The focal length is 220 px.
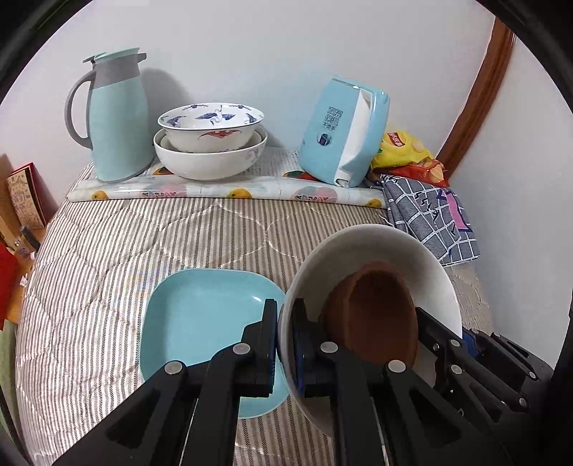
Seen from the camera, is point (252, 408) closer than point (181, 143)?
Yes

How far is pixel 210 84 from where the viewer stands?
0.325 meters

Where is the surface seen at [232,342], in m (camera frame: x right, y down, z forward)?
(-0.051, 0.093, 0.203)

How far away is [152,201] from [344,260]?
1.005 feet

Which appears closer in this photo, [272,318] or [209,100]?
[272,318]

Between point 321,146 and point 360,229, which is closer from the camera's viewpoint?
point 360,229

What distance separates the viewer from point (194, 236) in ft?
0.914

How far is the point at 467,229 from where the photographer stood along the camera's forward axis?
38.8 cm

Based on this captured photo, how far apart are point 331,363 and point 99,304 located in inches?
10.55

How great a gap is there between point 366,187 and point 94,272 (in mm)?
499

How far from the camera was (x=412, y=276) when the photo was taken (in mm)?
134

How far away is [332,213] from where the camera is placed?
36.3cm

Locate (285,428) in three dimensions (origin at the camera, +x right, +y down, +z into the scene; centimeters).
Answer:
(0.3, 17.7, 16.6)

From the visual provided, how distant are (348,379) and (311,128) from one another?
404 mm

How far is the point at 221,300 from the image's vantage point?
0.727 feet

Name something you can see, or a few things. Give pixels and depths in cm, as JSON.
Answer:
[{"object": "brown dish", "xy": [376, 315], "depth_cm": 12.3}, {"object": "white bowl", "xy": [380, 247], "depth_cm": 12.8}, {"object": "bedspread", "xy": [118, 251], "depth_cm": 23.6}]

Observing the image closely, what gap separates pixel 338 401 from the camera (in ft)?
0.175

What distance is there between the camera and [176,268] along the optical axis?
24.6cm
